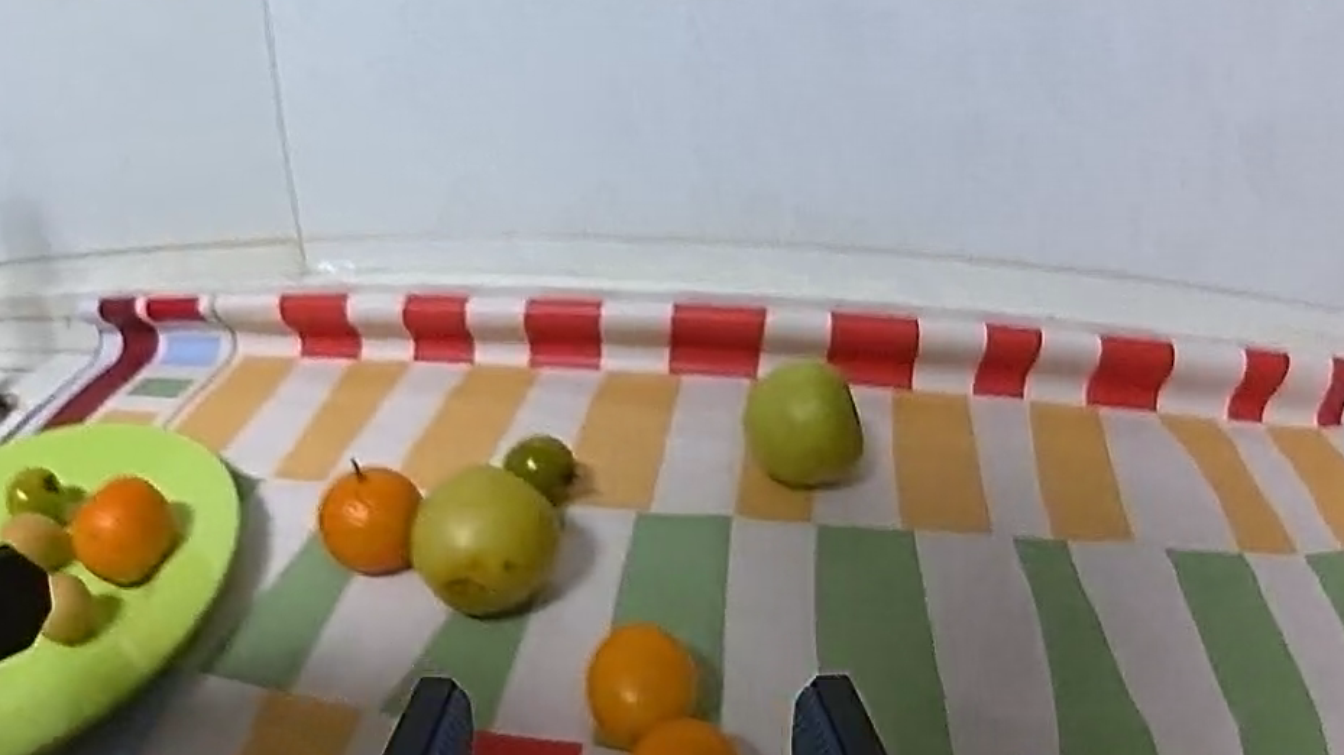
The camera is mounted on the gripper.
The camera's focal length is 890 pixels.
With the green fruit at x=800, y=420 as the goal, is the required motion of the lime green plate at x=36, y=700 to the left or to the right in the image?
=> right
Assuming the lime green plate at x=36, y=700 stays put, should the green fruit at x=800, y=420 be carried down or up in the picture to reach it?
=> down
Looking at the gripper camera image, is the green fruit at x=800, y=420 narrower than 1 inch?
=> no
